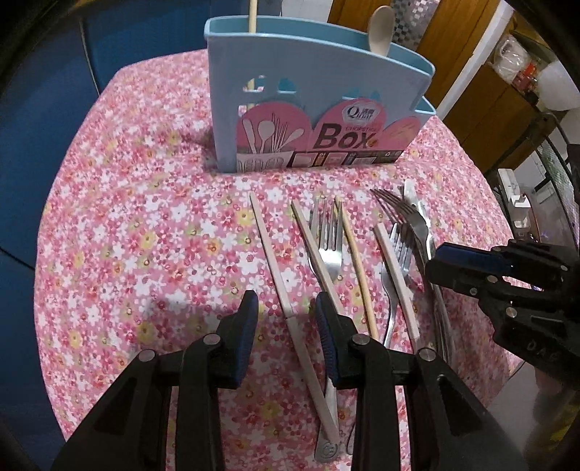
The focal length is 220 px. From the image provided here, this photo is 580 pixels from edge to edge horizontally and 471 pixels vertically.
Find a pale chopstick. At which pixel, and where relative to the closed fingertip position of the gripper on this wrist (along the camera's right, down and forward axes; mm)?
(276, 279), offset (-8, -12, 4)

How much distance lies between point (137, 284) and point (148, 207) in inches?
2.30

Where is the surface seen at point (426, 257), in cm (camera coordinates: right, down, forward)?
(10.9, 1.2, 15.2)

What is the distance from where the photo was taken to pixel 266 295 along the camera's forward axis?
0.131 metres

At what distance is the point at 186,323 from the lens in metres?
0.115

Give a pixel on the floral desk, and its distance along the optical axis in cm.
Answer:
(120, 225), 13.0 cm

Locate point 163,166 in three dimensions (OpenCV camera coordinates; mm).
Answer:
(-107, -64, 160)

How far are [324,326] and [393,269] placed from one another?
81mm

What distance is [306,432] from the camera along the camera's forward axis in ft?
0.320

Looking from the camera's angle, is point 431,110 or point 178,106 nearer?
point 431,110

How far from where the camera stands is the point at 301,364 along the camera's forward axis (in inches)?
4.54

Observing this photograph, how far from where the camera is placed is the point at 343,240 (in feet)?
0.507

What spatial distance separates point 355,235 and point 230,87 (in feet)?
0.424

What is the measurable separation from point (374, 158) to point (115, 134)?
0.270 metres

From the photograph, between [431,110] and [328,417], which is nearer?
[328,417]

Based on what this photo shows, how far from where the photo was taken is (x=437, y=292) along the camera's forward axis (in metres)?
0.145

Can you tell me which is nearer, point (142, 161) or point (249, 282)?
point (249, 282)

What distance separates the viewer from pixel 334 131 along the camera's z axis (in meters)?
0.146

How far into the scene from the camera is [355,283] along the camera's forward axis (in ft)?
0.471
